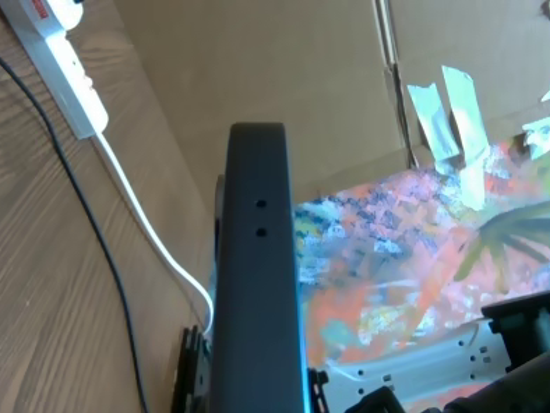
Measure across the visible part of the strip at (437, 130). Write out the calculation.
True span ≈ 16.0 cm
Opposite edges: (421, 86), (447, 157)
Span in pixels = sqrt((447 - 421)^2 + (157 - 86)^2) = 76 px
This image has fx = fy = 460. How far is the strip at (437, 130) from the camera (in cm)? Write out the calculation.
Depth = focal length * true span / span in pixels = 460 * 16.0 / 76 = 96.8 cm
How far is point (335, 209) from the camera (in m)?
1.017
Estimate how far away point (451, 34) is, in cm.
82.7
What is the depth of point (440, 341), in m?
0.474
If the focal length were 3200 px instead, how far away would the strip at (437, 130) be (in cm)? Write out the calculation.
Depth = focal length * true span / span in pixels = 3200 * 16.0 / 76 = 673.7 cm
